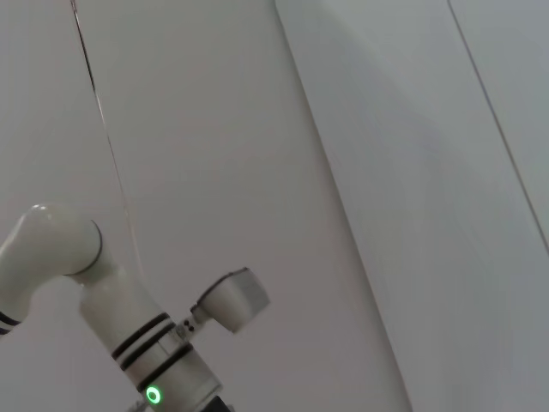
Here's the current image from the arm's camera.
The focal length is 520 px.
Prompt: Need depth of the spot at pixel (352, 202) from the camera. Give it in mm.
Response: 752mm.

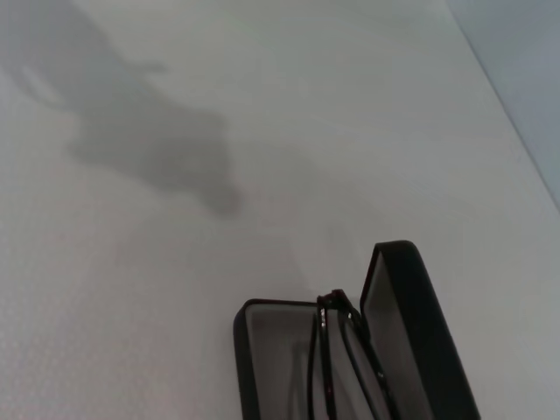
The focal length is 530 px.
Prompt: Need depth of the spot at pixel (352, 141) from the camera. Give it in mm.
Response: 404mm.

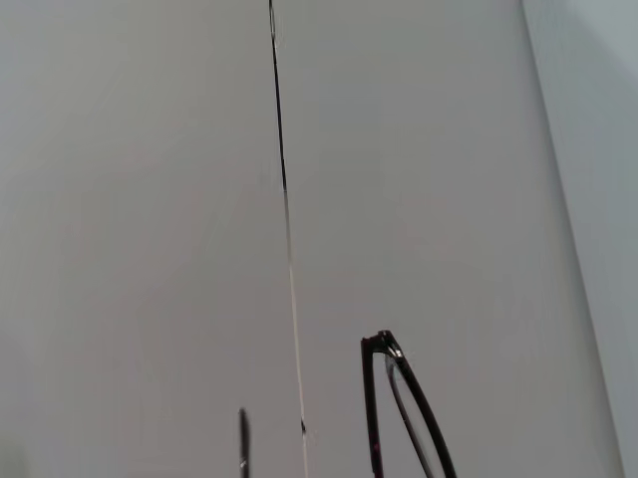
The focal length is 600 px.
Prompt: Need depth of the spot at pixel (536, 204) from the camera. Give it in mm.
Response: 663mm.

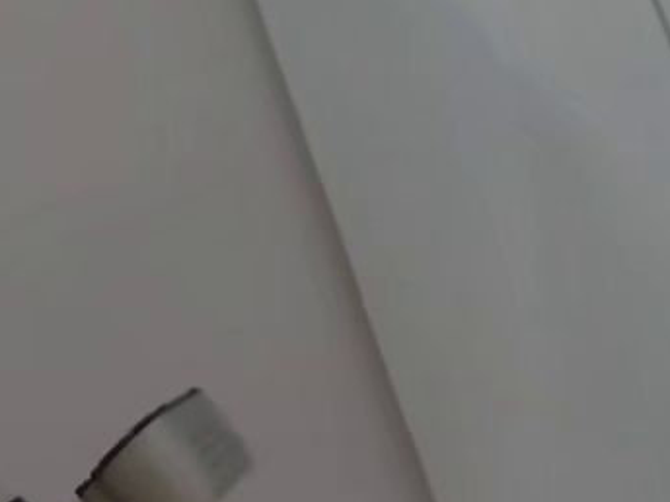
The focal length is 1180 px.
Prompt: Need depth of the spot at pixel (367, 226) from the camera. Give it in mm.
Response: 771mm.

